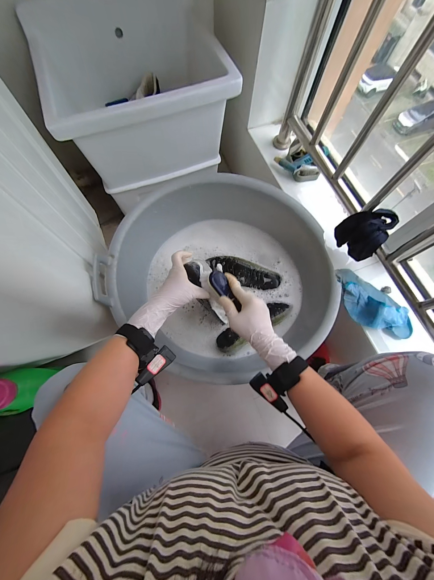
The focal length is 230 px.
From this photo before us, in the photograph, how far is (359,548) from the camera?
182 millimetres

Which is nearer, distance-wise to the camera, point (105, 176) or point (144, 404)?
point (144, 404)

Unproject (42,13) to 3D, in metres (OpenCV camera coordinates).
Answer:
(-0.462, -0.733, 0.604)

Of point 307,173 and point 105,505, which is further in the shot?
point 307,173

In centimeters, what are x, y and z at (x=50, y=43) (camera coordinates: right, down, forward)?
(-46.4, -68.8, 63.5)

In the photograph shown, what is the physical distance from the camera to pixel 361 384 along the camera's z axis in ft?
1.343

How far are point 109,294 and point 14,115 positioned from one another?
14.94 inches

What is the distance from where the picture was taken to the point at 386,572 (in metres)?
0.167

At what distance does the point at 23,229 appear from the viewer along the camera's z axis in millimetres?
321

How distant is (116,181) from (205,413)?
830 mm

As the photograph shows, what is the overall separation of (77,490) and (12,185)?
1.310ft

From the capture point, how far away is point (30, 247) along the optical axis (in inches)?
13.26

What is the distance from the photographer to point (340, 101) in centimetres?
88.3

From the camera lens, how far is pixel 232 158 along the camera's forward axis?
100.3 cm

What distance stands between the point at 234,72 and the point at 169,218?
393 millimetres

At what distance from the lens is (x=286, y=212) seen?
641mm

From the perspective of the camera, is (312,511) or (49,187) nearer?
(312,511)

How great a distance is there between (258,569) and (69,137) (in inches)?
31.16

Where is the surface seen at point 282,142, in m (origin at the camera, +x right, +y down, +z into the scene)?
(0.219, -0.491, 0.761)

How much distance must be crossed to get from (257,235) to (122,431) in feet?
1.976

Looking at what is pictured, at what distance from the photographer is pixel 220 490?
0.824 ft

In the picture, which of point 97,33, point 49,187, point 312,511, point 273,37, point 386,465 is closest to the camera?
point 312,511

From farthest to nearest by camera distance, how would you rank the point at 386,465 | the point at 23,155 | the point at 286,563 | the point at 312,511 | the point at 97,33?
the point at 97,33 > the point at 23,155 > the point at 386,465 > the point at 312,511 > the point at 286,563
